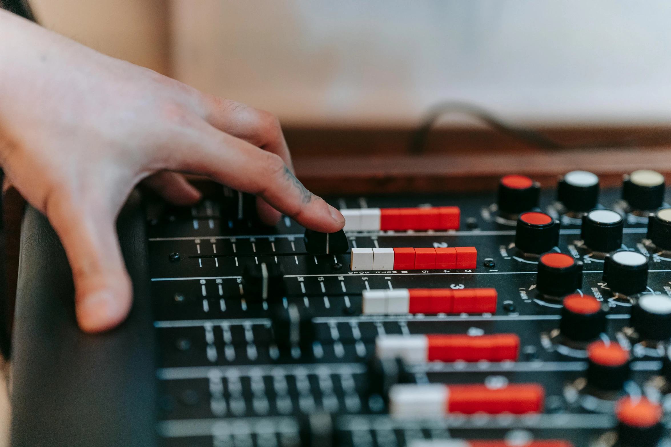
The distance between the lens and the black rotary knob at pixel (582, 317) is 14.3 in.
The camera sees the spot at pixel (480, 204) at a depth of 19.5 in.
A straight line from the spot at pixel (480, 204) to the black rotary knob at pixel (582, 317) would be 5.4 in long.
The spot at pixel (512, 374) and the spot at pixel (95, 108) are 7.1 in apart.
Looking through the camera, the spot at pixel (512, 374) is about 14.0 in away.
